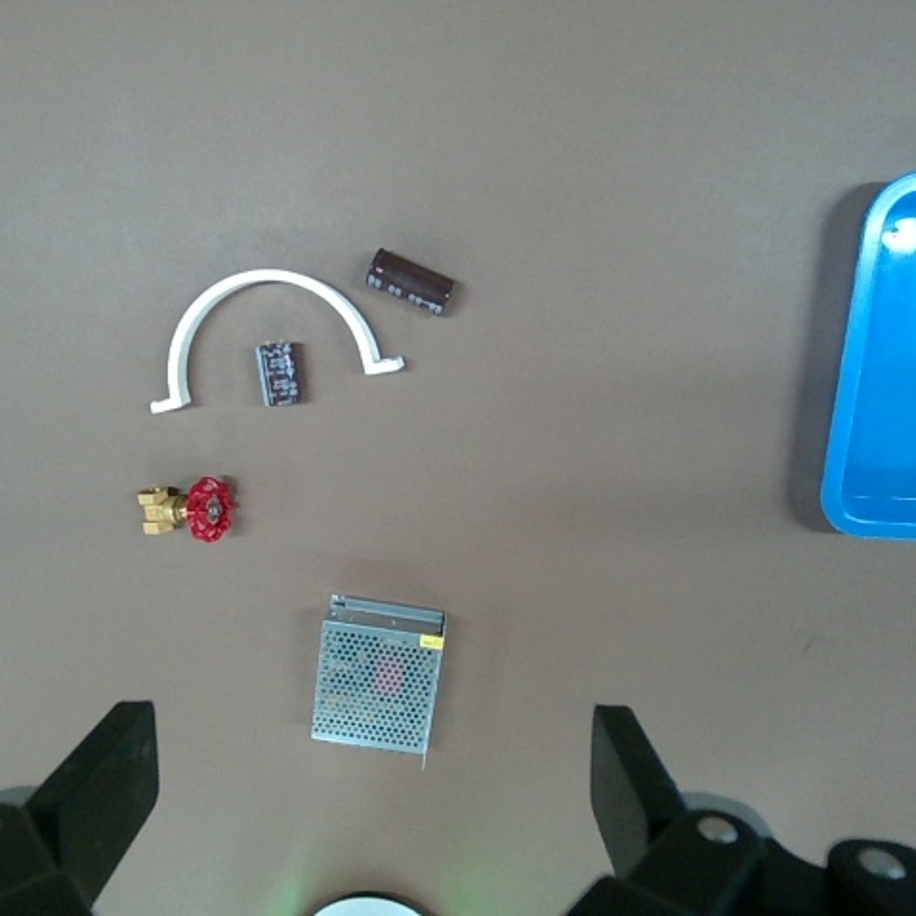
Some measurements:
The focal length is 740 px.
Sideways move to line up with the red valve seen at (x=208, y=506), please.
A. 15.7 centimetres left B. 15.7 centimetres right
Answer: A
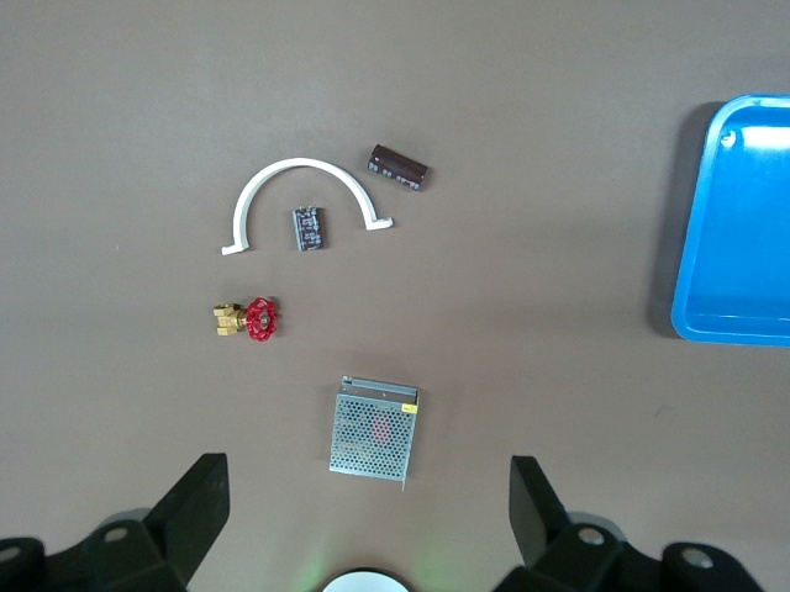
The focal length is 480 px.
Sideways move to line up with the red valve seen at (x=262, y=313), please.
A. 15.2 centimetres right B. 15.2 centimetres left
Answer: B
